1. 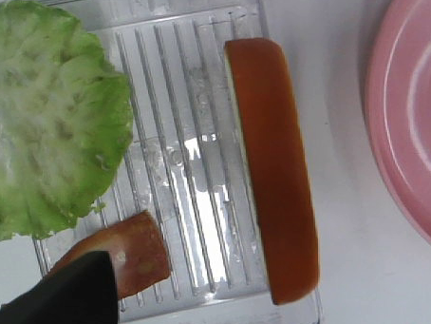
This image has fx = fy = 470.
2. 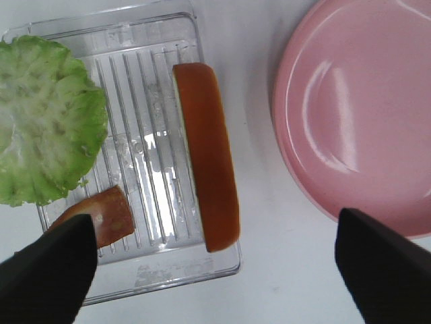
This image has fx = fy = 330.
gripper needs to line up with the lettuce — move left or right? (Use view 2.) left
